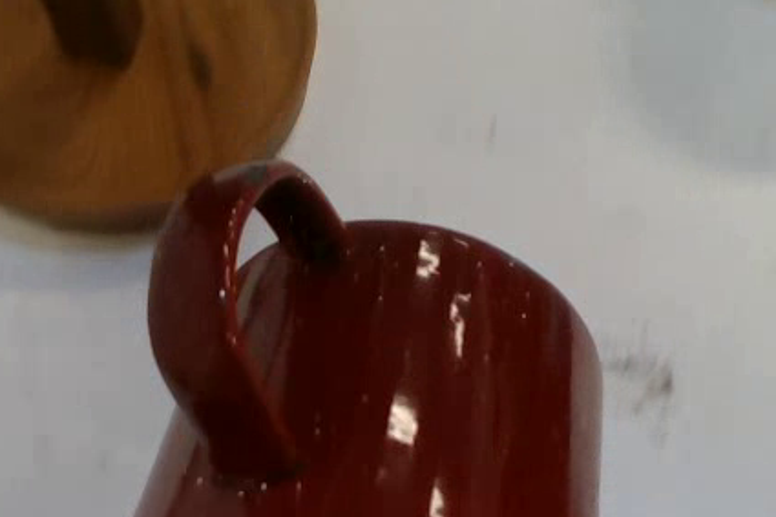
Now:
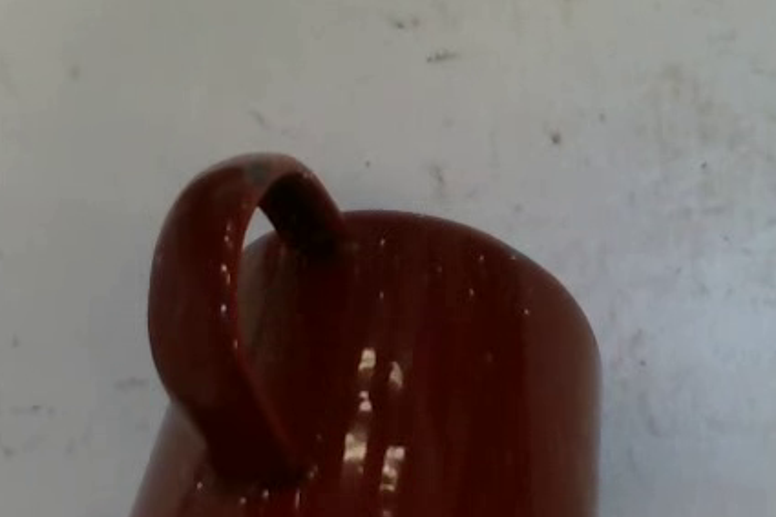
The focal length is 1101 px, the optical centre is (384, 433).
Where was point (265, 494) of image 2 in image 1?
moved
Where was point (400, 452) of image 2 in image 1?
moved
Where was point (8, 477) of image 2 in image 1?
out of view
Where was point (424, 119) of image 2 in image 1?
out of view
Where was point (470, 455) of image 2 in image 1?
moved
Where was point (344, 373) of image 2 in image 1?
moved
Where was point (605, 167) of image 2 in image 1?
out of view
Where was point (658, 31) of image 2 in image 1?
out of view
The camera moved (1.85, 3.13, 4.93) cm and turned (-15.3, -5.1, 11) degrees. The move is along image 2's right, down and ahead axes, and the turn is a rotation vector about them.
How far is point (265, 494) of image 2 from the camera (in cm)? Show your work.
Same point in image 1: it moved, so can't triangulate
Estimated depth ≈ 13.8 cm
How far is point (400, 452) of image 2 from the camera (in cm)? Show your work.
Same point in image 1: it moved, so can't triangulate
Estimated depth ≈ 14.6 cm
